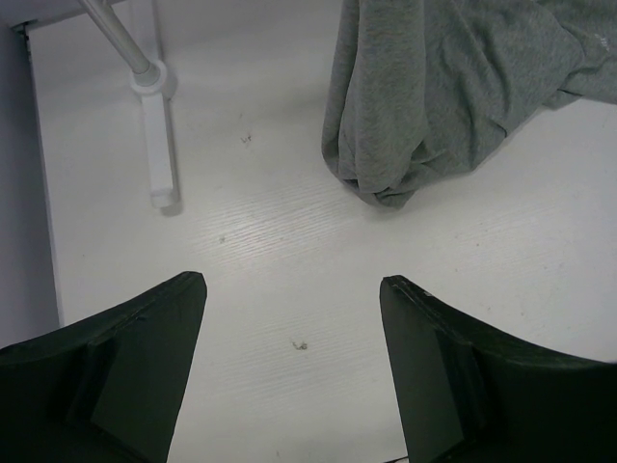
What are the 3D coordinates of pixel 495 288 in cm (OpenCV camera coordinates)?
(21.5, 5.8, 42.2)

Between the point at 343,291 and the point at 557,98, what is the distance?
0.353m

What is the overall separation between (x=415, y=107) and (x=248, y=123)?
24.9 centimetres

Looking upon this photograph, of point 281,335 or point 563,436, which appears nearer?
point 563,436

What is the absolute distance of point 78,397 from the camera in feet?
0.220

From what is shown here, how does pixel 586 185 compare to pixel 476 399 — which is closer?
pixel 476 399

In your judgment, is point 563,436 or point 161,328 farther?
point 161,328

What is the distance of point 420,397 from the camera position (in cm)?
9.9

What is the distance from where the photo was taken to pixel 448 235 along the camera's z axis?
440 mm

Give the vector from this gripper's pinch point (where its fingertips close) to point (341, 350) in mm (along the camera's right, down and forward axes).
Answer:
(48, 111, 278)

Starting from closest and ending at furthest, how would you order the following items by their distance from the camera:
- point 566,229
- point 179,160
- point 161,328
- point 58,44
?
1. point 161,328
2. point 566,229
3. point 179,160
4. point 58,44

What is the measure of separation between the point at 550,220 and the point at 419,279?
0.166 meters

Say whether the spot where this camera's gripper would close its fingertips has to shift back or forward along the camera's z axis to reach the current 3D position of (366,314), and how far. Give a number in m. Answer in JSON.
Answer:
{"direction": "forward", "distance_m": 0.283}

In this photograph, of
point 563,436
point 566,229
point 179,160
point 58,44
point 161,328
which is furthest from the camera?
point 58,44

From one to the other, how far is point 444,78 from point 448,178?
12.3 centimetres

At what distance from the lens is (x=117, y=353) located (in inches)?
3.17

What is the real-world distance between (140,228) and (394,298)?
17.17 inches

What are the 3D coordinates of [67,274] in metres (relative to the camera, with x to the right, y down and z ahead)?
(-0.310, 0.048, 0.487)

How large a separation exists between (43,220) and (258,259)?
31.5 centimetres

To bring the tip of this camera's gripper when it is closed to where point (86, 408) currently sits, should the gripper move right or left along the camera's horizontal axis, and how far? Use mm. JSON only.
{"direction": "left", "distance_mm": 35}

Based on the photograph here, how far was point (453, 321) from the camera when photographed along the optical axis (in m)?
0.093

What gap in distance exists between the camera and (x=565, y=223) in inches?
16.85

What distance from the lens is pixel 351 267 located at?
44.6 centimetres

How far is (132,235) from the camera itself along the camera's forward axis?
486 millimetres

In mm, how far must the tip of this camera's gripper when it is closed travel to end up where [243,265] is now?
320

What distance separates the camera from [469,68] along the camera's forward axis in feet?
1.463

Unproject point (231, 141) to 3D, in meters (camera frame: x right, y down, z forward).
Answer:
(-0.096, -0.127, 0.498)
